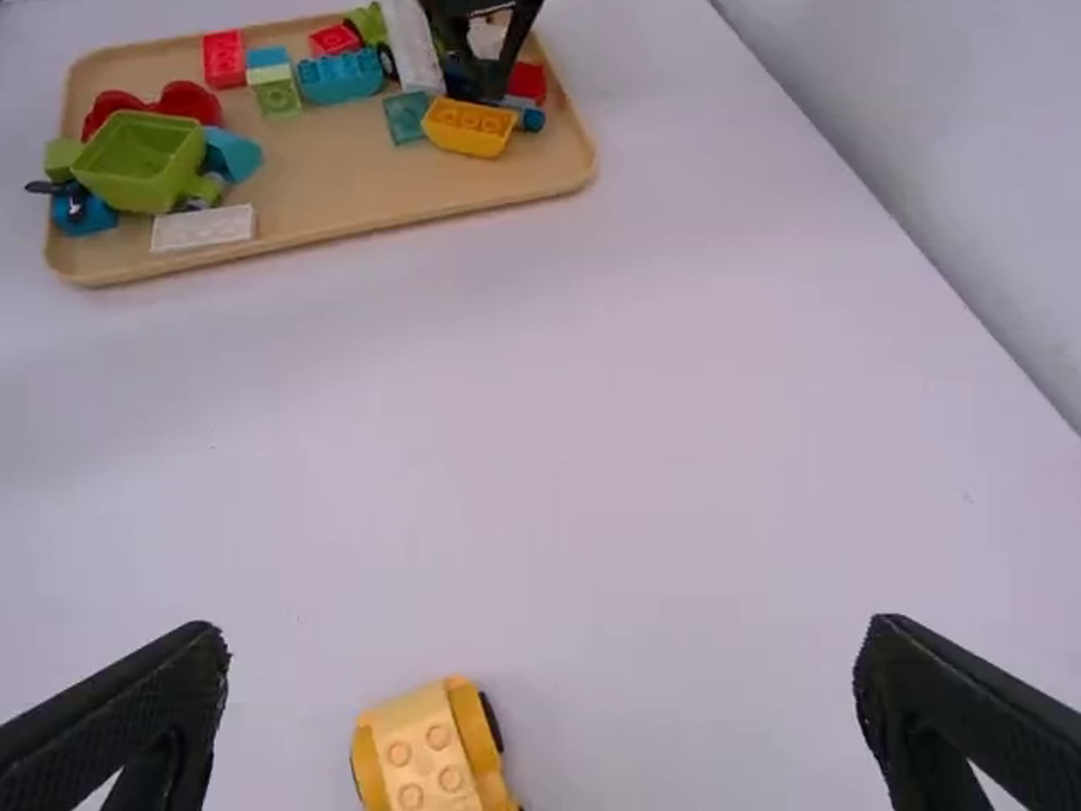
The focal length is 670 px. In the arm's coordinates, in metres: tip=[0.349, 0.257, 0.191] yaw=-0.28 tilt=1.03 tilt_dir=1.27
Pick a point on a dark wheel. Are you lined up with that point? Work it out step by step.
Dark wheel: pixel (490, 713)
Where the gripper would land if lowered vertically: (539, 778)
Offset right in the picture ≈ -0.021 m
Offset up in the picture ≈ 0.024 m
Picture right, in the arm's axes = (cos(yaw), sin(yaw)) = (cos(-0.28), sin(-0.28)) = (0.961, -0.276)
Picture up, in the arm's axes = (-sin(yaw), cos(yaw)) = (0.276, 0.961)
Move = offset right × picture right + offset up × picture up = -0.021 × (0.961, -0.276) + 0.024 × (0.276, 0.961) = (-0.014, 0.029) m
New position = tip + move = (0.349, 0.257) + (-0.014, 0.029) = (0.335, 0.286) m
Distance to move = √((-0.014)² + 0.029²) = 0.032 m
Lined up (within 0.02 m)? 0.032 ≥ 0.02, so no
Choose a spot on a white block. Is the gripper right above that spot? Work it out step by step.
White block: pixel (211, 227)
Where the gripper would land if lowered vertically: (539, 778)
Offset right in the picture ≈ -0.216 m
Offset up in the picture ≈ 0.319 m
Picture right, in the arm's axes = (cos(yaw), sin(yaw)) = (cos(-0.28), sin(-0.28)) = (0.961, -0.276)
Picture up, in the arm's axes = (-sin(yaw), cos(yaw)) = (0.276, 0.961)
Move = offset right × picture right + offset up × picture up = -0.216 × (0.961, -0.276) + 0.319 × (0.276, 0.961) = (-0.120, 0.366) m
New position = tip + move = (0.349, 0.257) + (-0.120, 0.366) = (0.229, 0.623) m
Distance to move = √((-0.120)² + 0.366²) = 0.385 m
Lined up (within 0.02 m)? 0.385 ≥ 0.02, so no
